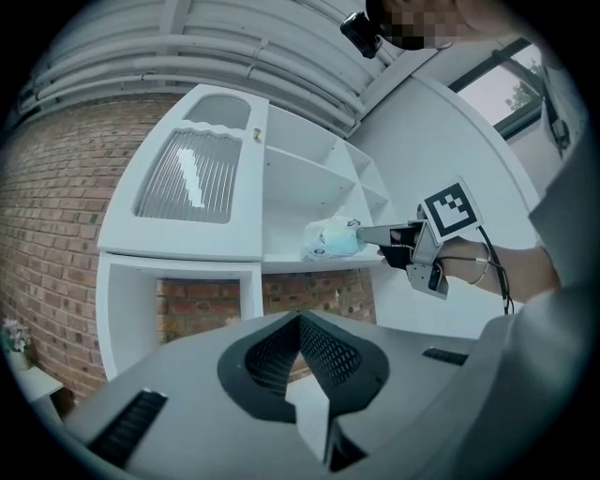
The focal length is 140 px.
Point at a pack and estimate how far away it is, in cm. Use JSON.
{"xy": [331, 238], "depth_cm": 25.5}
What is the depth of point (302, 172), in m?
0.465
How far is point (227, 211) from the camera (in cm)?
23.9
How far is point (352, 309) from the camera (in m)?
0.740
